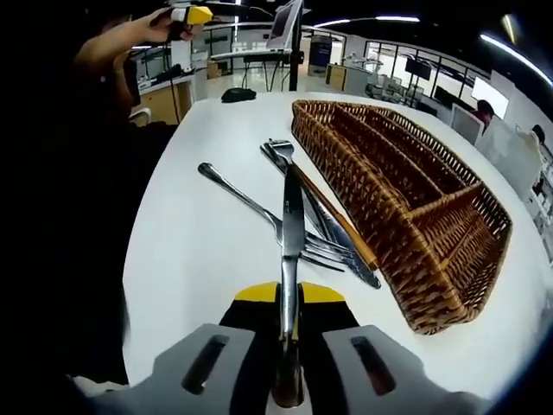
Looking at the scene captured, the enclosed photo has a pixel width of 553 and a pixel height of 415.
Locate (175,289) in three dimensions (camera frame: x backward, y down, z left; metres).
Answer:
(-0.108, 0.066, 0.083)

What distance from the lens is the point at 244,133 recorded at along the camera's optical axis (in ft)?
0.943

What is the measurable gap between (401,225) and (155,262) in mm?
198

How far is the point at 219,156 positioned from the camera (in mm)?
234

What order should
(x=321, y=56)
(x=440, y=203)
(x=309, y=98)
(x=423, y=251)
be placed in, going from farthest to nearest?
1. (x=321, y=56)
2. (x=309, y=98)
3. (x=440, y=203)
4. (x=423, y=251)

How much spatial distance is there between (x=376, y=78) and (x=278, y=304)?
6.106 metres

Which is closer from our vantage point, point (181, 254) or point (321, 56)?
point (181, 254)

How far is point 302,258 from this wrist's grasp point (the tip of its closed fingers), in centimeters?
1.4

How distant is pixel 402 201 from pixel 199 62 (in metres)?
6.943

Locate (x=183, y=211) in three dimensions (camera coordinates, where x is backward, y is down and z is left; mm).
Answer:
(-165, 10, 104)

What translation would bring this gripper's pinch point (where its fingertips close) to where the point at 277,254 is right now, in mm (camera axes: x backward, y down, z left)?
(-10, -14, 18)

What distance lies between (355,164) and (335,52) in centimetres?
675.9

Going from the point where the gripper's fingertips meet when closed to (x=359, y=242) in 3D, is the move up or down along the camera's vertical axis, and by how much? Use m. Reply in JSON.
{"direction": "up", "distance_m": 0.020}

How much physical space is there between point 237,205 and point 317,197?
0.266ft

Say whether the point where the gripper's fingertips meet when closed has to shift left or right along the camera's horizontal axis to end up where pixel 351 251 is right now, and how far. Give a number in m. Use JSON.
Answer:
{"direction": "right", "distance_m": 0.044}

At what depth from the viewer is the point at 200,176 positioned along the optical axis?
0.204 metres

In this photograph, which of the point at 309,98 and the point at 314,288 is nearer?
the point at 314,288

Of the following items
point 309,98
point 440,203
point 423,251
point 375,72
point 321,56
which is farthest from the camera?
point 321,56

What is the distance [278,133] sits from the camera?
0.292 meters

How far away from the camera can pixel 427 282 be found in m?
0.085

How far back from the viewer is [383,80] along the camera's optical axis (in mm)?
4055

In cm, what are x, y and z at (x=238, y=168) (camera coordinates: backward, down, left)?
(-21.7, -4.1, 5.9)

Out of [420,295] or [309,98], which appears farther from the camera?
[309,98]

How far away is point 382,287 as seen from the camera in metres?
0.122

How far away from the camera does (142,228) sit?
14.5cm

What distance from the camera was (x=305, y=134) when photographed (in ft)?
0.800

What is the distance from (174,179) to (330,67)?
227.70 inches
